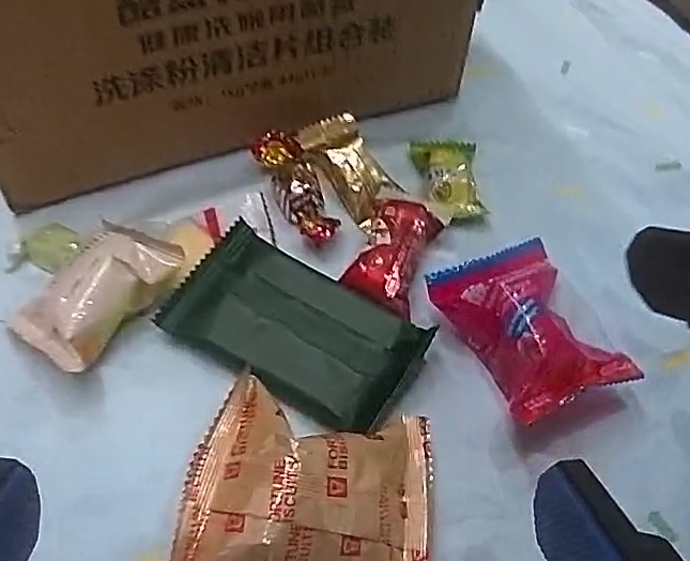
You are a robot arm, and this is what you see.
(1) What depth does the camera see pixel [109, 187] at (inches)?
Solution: 11.1in
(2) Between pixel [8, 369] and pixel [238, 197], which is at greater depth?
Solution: Pixel [238, 197]
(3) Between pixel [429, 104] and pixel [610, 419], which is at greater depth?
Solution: Pixel [429, 104]
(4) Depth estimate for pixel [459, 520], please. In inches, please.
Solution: 8.0in
